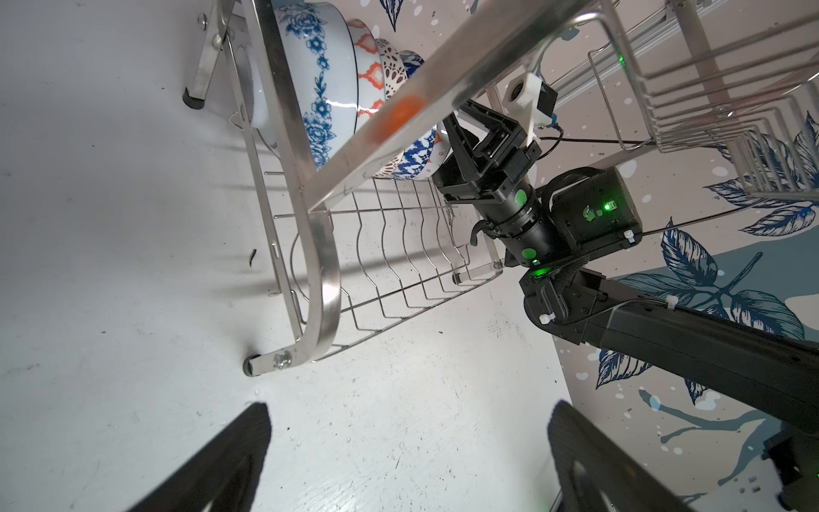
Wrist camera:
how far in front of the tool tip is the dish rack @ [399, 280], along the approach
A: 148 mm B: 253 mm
B
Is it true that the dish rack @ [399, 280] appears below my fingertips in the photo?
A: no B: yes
A
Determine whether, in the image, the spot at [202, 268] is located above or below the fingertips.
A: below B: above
B
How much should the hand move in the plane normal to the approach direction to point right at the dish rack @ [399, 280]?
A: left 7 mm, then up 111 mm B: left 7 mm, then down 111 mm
B
